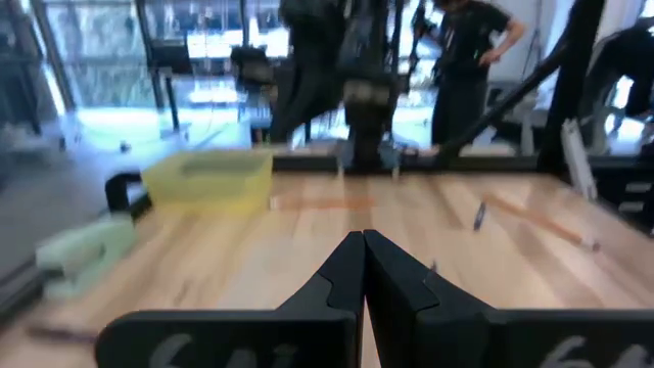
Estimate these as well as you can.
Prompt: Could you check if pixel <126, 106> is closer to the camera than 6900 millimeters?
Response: Yes.

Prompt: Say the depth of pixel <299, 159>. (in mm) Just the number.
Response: 693

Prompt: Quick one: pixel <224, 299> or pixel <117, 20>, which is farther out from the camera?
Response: pixel <117, 20>

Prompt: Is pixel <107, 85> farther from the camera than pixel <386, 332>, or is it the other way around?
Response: pixel <107, 85>

